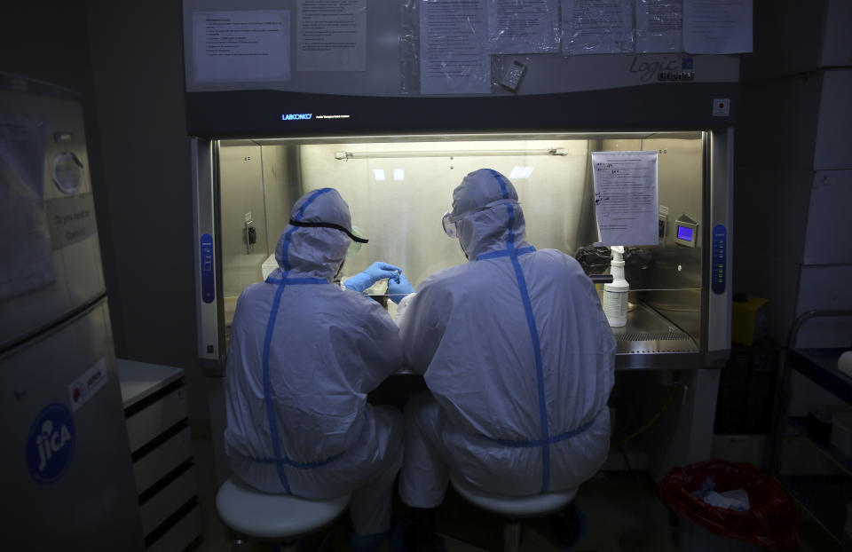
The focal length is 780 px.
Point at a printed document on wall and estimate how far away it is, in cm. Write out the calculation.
Pixel: (626, 197)
Edges: (622, 152), (629, 245)
Apparent span = sqrt((629 - 622)^2 + (245 - 152)^2) = 93 px
True span ≈ 30.0 cm
Depth = focal length * true span / apparent span = 780 * 30.0 / 93 = 251.6 cm
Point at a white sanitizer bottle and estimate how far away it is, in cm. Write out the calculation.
Pixel: (616, 290)
Edges: (615, 327), (618, 245)
Apparent span = sqrt((618 - 615)^2 + (327 - 245)^2) = 82 px
True span ≈ 27.1 cm
Depth = focal length * true span / apparent span = 780 * 27.1 / 82 = 257.8 cm
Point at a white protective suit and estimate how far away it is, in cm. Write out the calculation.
Pixel: (315, 377)
Edges: (296, 201), (358, 532)
Apparent span = sqrt((358 - 296)^2 + (532 - 201)^2) = 337 px
True span ≈ 91.3 cm
Depth = focal length * true span / apparent span = 780 * 91.3 / 337 = 211.3 cm
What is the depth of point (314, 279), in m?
2.151
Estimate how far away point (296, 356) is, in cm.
205.2
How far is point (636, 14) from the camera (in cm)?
224.6
